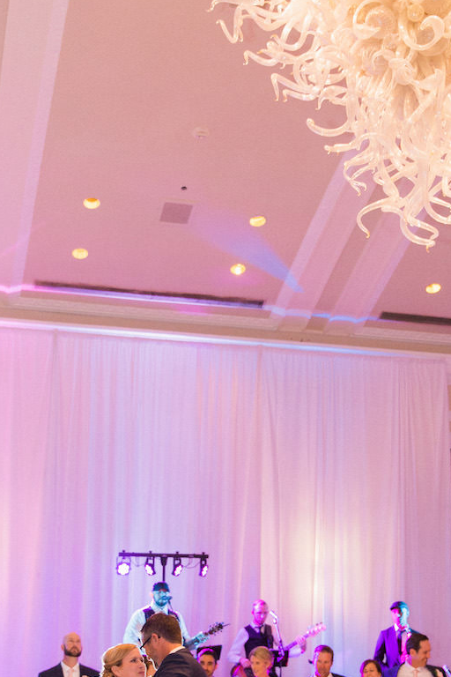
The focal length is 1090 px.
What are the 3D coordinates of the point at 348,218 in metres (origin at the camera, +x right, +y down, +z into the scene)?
(1.10, -1.06, 9.84)

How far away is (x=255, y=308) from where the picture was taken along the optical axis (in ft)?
35.8

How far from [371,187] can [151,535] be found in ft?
12.6

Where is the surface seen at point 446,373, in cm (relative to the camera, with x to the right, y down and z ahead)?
(236, 38, 1161)

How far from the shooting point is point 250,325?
11.1 meters

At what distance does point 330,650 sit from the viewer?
7949mm

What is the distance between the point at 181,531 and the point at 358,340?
2.80 metres

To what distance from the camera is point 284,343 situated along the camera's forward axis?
1122 centimetres

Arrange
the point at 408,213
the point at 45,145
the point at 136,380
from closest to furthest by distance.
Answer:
1. the point at 408,213
2. the point at 45,145
3. the point at 136,380

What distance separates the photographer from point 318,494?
1080 cm

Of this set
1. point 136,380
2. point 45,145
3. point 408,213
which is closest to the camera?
point 408,213

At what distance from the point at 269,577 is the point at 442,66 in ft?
24.5

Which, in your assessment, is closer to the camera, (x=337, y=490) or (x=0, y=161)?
(x=0, y=161)

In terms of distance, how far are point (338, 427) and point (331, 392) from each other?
0.38m

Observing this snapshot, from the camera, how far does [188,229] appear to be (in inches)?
391

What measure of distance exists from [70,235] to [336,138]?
99.3 inches

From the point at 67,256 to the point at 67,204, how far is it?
0.73 metres

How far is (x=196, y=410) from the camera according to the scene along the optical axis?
10813 millimetres

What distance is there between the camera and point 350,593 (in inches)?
414

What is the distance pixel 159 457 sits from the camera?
10.6m

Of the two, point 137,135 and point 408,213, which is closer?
point 408,213

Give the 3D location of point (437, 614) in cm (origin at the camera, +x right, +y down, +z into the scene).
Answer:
(213, 277, 1067)

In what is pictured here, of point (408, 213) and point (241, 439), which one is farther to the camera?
point (241, 439)
